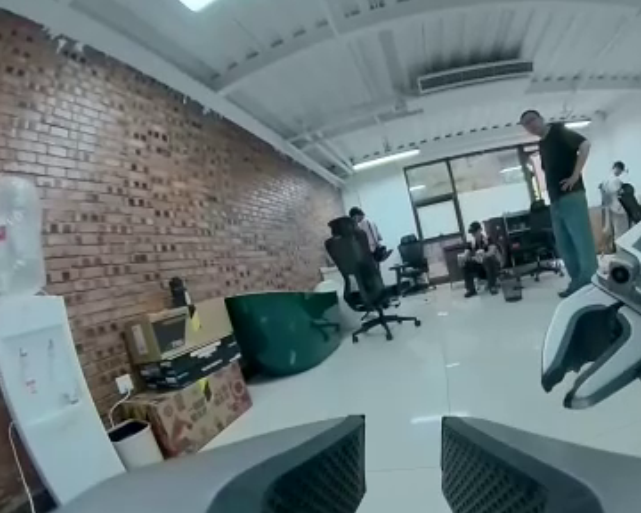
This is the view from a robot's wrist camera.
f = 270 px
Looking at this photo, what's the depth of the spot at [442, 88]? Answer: It's 105.5 in away.
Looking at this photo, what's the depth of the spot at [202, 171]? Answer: It's 89.7 in away.
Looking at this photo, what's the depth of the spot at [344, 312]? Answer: It's 106.0 in away.
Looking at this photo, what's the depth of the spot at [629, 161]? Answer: It's 96.7 in away.
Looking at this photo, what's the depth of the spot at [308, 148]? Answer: It's 154.4 in away.
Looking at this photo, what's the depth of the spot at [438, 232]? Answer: It's 175.3 in away.
